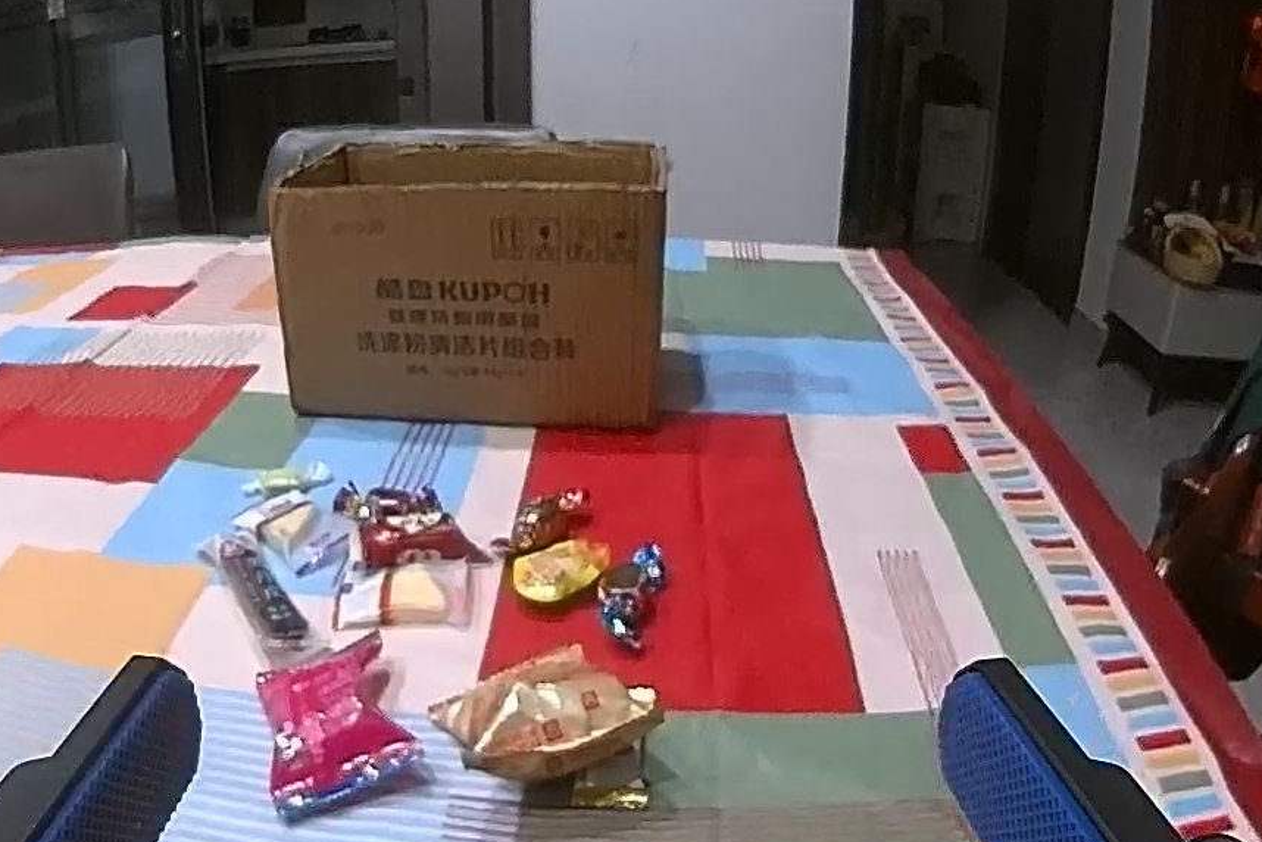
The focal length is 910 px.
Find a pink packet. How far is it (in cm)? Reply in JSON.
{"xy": [339, 744], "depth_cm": 30.1}
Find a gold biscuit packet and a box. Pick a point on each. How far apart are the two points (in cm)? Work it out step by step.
Gold biscuit packet: pixel (552, 717), depth ≈ 29.3 cm
Box: pixel (446, 278), depth ≈ 51.9 cm
Gap in the image plane ≈ 18.7 cm
Depth gap = 51.9 - 29.3 = 22.6 cm
Distance = √(gap in the image plane² + depth gap²) = √(18.7² + 22.6²) = 29.3 cm
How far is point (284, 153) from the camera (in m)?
1.041
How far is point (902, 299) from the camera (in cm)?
78.7
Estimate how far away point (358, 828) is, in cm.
28.7
